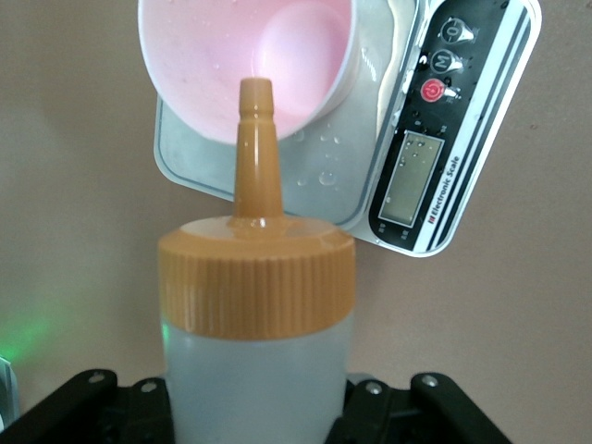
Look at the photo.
### what's the real distance the scale at (435, 138) to the pink cup at (244, 55)
(Unit: cm) Return JSON.
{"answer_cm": 11.1}

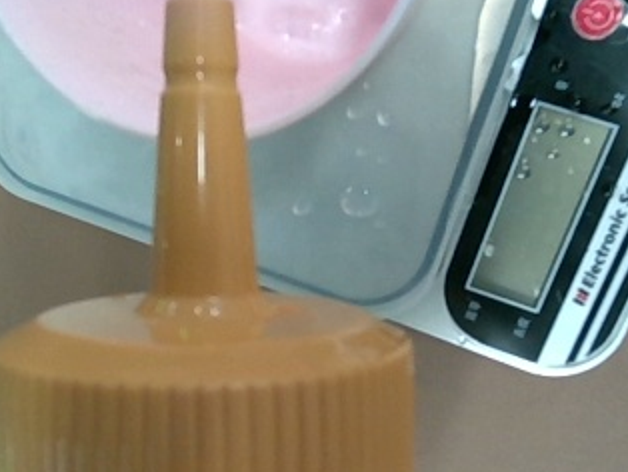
### what's the real distance point (609, 7) to point (301, 17)
(Unit: cm) Return JSON.
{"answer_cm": 7.5}

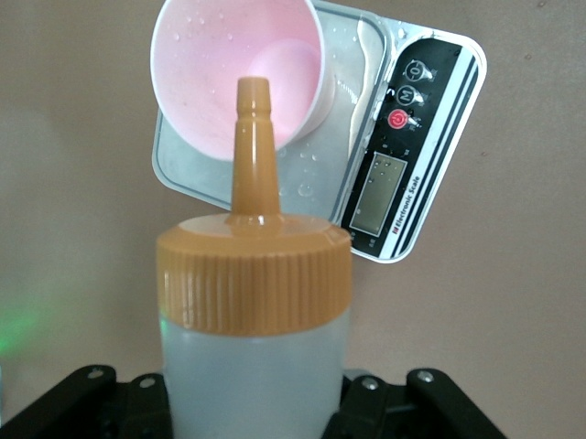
### what's the real distance the sauce bottle at (255, 367) to the small kitchen scale at (403, 184)
(Unit: cm) Return JSON.
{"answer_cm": 18.4}

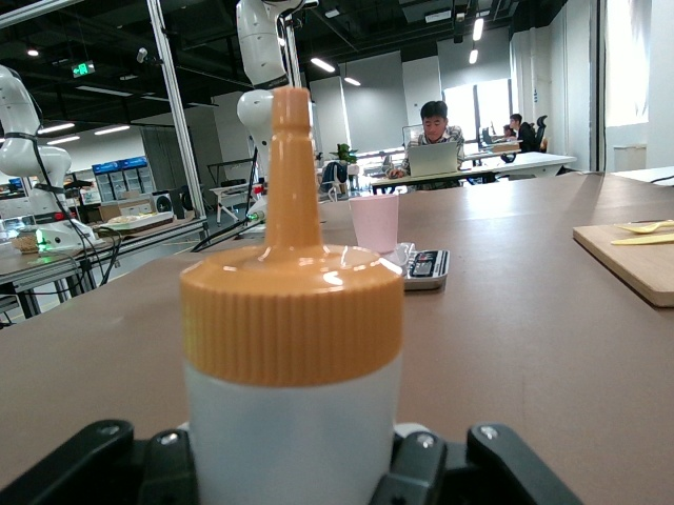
### what's the real distance point (193, 355) to the bottle at (289, 315)
(Unit: cm) Return JSON.
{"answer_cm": 2.5}

